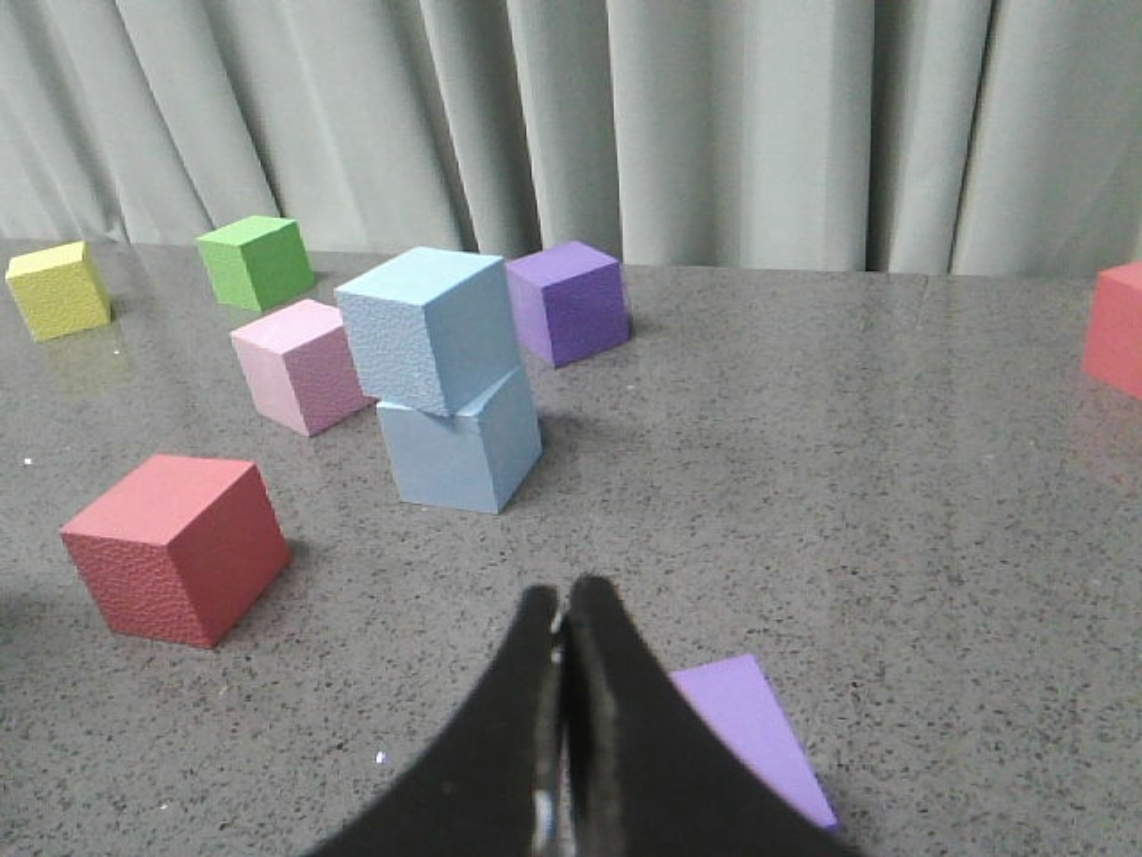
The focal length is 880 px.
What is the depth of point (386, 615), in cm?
39.9
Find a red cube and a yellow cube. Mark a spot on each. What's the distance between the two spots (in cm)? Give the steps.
Red cube: pixel (1112, 357), depth ≈ 47.6 cm
Yellow cube: pixel (57, 286), depth ≈ 74.5 cm
Offset in the image plane ≈ 72.4 cm
Depth offset = 74.5 - 47.6 = 26.9 cm
Distance = √(offset in the image plane² + depth offset²) = √(72.4² + 26.9²) = 77.2 cm
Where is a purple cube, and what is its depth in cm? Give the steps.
Position in the image: (568, 293)
Edges: (551, 249), (587, 356)
Size in the image = √((587 - 551)² + (356 - 249)²) = 113 px
Actual size ≈ 7.7 cm
Distance from the camera = focal length × actual size / size in the image = 880 × 7.7 / 113 = 60.0 cm
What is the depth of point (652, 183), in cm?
69.7
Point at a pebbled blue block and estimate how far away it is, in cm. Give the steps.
Position in the image: (470, 459)
Edges: (392, 469), (537, 432)
Size in the image = √((537 - 392)² + (469 - 432)²) = 150 px
Actual size ≈ 8.1 cm
Distance from the camera = focal length × actual size / size in the image = 880 × 8.1 / 150 = 47.5 cm
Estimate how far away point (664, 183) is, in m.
0.699
